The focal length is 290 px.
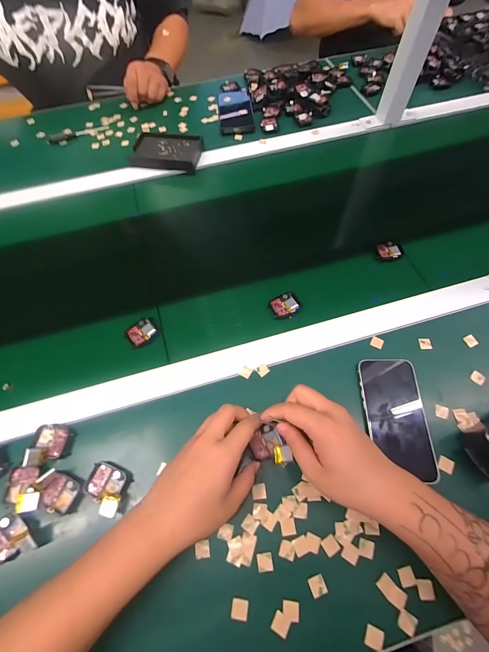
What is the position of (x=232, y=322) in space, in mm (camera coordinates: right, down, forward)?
(-19, -6, 448)

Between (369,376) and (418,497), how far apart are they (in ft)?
0.477

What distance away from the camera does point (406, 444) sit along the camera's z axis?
0.347 metres

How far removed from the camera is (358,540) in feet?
1.033

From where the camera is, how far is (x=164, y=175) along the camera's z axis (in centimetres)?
58.9

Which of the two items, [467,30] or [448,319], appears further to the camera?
[467,30]

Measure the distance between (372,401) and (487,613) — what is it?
0.195 metres

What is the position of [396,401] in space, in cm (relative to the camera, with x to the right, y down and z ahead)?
(19.3, 9.5, 36.9)

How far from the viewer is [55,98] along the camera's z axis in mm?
737

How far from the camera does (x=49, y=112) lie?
0.707 metres

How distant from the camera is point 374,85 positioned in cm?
71.6

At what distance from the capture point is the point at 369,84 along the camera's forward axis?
0.722 meters

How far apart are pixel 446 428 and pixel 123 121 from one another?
34.46 inches

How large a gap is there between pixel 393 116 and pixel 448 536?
2.477 ft

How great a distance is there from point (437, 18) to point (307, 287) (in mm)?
517

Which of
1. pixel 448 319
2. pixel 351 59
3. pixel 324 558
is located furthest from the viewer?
pixel 351 59

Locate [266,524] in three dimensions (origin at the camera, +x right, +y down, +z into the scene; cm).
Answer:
(2.4, 22.0, 32.2)

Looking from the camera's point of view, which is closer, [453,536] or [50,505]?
[453,536]

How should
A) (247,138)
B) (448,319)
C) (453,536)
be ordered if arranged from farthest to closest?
(247,138) > (448,319) > (453,536)

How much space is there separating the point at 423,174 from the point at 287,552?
2.586 feet

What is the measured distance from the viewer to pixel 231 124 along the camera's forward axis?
65.0cm

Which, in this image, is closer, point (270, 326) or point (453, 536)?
point (453, 536)

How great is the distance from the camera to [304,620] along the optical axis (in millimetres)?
289
